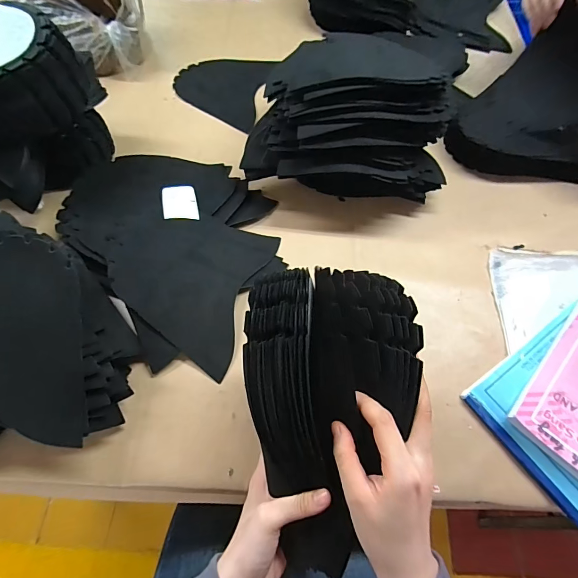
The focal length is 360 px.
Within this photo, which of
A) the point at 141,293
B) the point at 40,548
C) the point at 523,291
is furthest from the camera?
the point at 40,548

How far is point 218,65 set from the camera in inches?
31.87

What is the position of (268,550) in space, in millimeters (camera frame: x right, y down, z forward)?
(-17, 216, 296)

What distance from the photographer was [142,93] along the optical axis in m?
0.760

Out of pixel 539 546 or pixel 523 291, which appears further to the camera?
pixel 539 546

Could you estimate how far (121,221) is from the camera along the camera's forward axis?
1.821 ft

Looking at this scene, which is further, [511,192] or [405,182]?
[511,192]

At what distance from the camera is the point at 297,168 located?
22.04 inches

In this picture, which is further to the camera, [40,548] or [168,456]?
[40,548]

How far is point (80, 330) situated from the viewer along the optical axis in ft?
1.408

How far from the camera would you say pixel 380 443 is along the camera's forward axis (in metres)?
0.277

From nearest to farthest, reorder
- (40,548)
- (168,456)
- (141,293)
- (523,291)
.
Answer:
(168,456) < (141,293) < (523,291) < (40,548)

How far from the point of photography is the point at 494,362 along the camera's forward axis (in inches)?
20.58

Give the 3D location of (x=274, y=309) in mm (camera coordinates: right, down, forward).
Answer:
(-12, 17, 302)

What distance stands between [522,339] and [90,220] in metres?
0.679

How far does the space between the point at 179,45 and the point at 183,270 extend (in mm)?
654

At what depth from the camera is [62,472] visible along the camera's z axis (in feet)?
1.484

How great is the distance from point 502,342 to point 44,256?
0.638 metres

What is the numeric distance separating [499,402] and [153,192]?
604 mm

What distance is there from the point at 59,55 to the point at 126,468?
1.830ft

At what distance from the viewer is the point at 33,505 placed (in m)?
1.033

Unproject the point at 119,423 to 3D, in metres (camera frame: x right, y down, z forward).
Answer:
(-0.216, 0.171, 0.457)

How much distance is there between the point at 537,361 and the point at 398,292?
32.9cm
